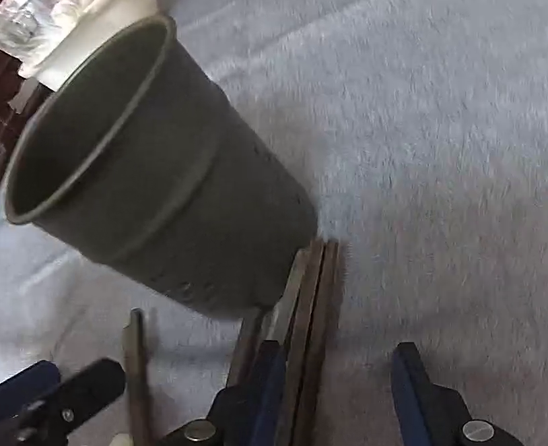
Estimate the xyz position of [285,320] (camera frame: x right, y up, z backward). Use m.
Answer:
(0.004, -0.035, -0.147)

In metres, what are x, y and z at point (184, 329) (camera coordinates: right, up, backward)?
(-0.042, -0.048, -0.183)

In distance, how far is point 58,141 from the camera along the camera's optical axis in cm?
14.1

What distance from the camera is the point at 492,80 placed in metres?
0.16

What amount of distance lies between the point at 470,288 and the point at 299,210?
0.07m

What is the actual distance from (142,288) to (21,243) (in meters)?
0.21

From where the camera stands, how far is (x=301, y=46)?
246 millimetres

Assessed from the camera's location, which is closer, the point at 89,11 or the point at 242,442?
the point at 242,442

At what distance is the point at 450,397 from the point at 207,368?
0.11 m

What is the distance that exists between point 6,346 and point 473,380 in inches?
13.02

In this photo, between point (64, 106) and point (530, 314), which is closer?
point (530, 314)

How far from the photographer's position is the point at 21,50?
348mm

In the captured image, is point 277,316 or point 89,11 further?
point 89,11

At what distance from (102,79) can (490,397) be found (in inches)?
6.79

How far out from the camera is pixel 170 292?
0.454 ft

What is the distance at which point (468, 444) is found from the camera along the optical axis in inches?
2.59

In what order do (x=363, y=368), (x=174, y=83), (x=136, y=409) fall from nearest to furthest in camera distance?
(x=174, y=83) → (x=363, y=368) → (x=136, y=409)

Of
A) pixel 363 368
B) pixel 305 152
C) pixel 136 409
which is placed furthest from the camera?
pixel 305 152

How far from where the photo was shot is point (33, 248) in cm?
31.6

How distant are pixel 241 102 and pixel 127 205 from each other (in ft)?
0.52

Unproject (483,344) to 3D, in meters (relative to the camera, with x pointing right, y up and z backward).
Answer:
(0.066, -0.039, -0.116)

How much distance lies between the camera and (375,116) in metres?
0.19

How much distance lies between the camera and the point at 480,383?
110 mm
